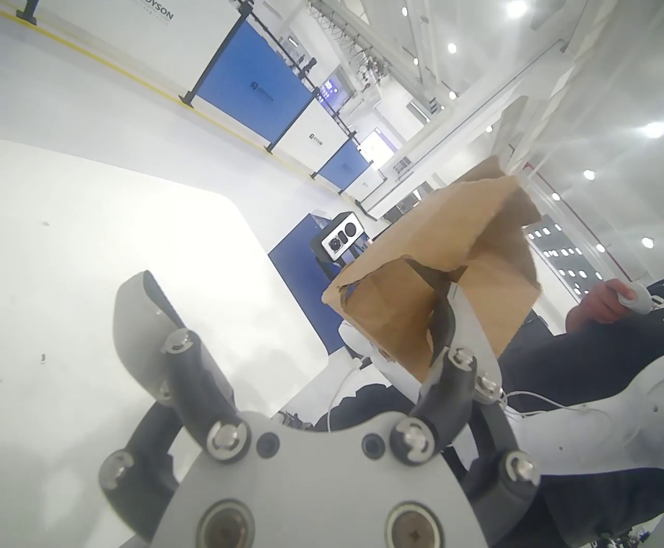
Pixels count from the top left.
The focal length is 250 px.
Q: what is distance of the surface at (480, 492) to the camera
Answer in feet. Digits only.
A: 0.2
Q: Give the pixel coordinates of the table. Write "n/a" for anything that's not in the picture.
A: (104, 218)
